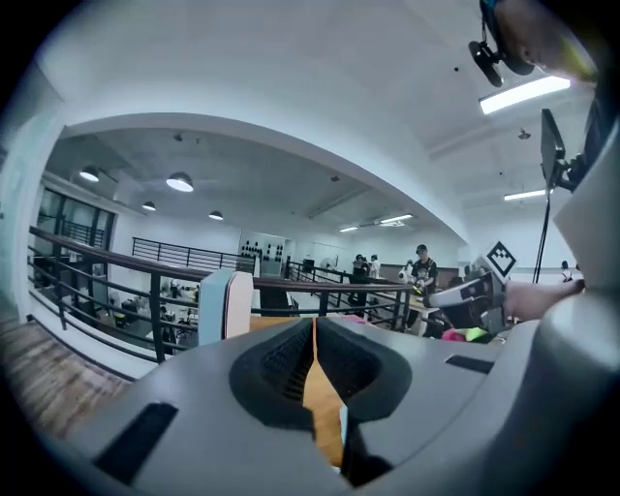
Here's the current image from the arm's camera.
Looking at this photo, what's the depth of point <212, 157> in m? No need to be exact.
2.6

Is the distance from the camera to point <191, 220> smaller than the distance from the camera to point <322, 138>? Return a boolean.
False

Is point <427, 178> in front of point <330, 201>, as seen from the camera? Return a boolean.
True

Estimate the distance between the camera and point <355, 239>. Answer in m. No need to be exact.
5.5

